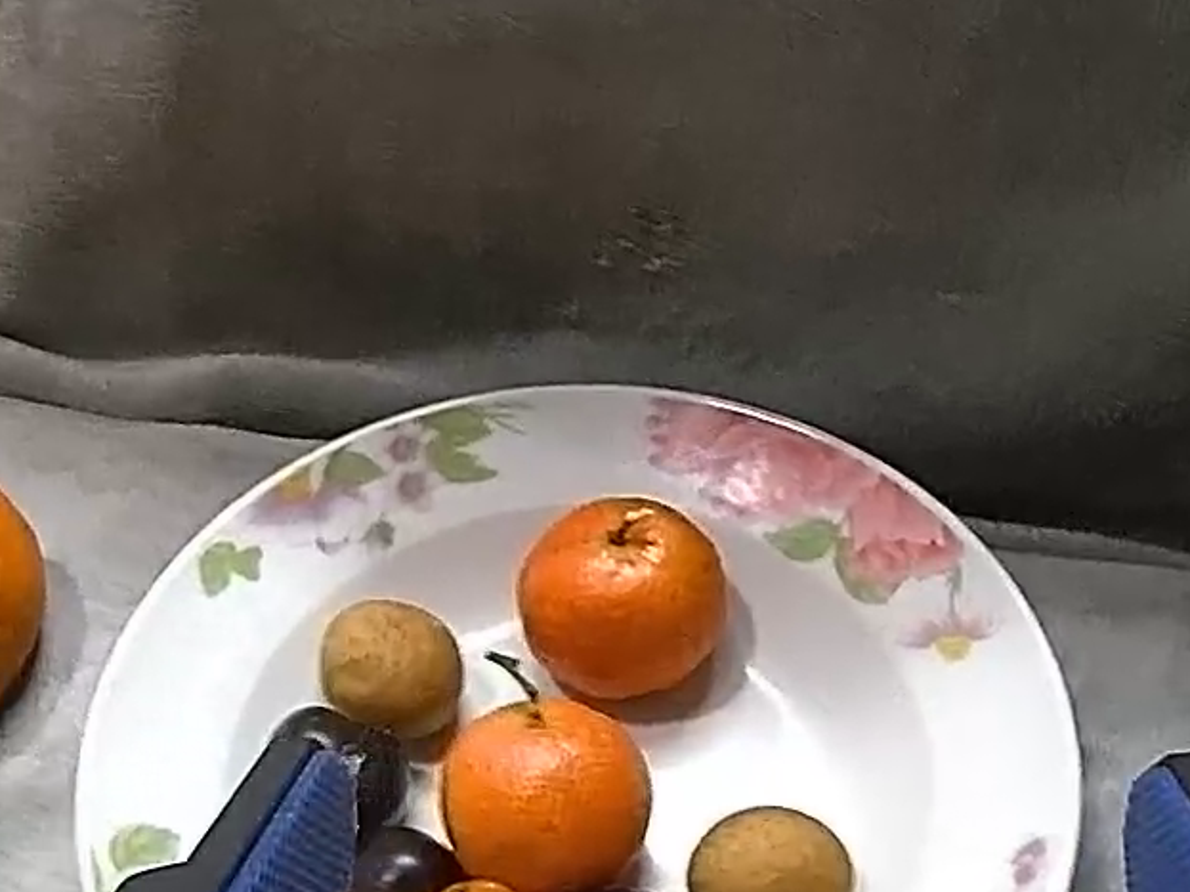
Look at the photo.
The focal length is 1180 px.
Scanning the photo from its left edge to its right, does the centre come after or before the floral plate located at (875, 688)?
before
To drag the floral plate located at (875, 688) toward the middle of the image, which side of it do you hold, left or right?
left
